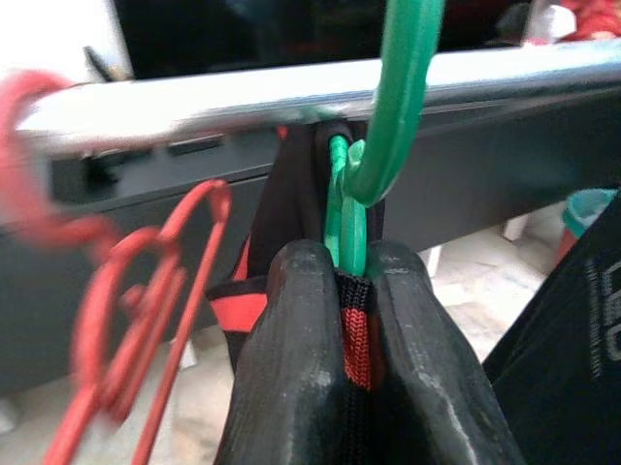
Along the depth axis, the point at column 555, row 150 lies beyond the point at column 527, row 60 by 78.2 centimetres.
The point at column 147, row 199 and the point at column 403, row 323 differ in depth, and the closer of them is the point at column 403, row 323.
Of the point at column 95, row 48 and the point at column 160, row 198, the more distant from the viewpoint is the point at column 95, row 48.
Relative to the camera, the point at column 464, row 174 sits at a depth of 83.7 centimetres.
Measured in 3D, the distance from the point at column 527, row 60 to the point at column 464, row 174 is 75.2 centimetres.
